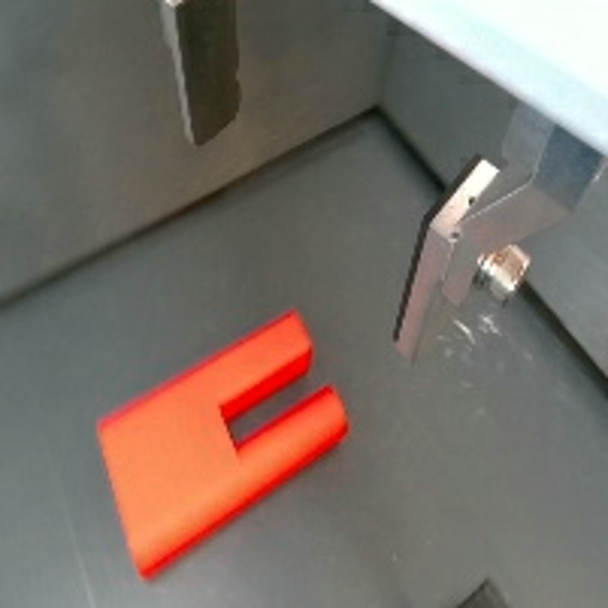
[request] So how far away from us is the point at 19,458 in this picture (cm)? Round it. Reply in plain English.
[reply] Estimated at 21 centimetres.
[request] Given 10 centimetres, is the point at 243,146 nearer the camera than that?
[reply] no
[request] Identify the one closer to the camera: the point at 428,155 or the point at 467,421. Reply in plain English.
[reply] Going with the point at 467,421.
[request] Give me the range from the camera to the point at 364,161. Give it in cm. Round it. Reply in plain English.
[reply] 32 centimetres.
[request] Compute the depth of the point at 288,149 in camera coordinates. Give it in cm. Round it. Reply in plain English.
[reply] About 30 centimetres from the camera.
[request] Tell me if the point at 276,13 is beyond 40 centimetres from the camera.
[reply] no
